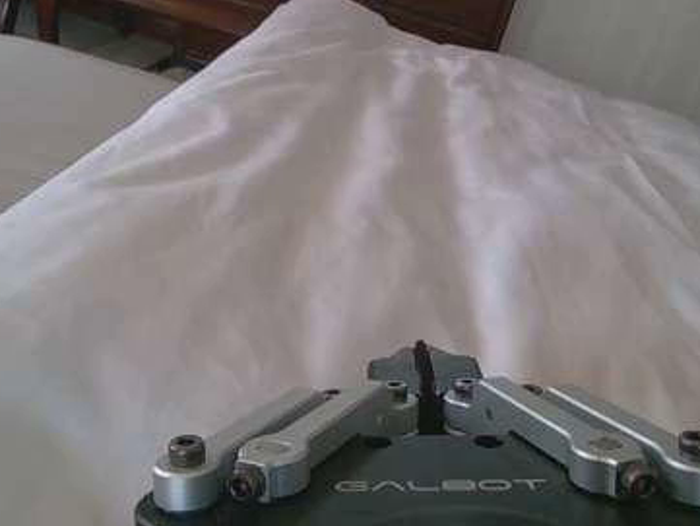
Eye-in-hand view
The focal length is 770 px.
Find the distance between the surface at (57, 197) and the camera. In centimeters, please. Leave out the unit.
39.7
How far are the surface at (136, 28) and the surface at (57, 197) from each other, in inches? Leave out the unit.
117.7
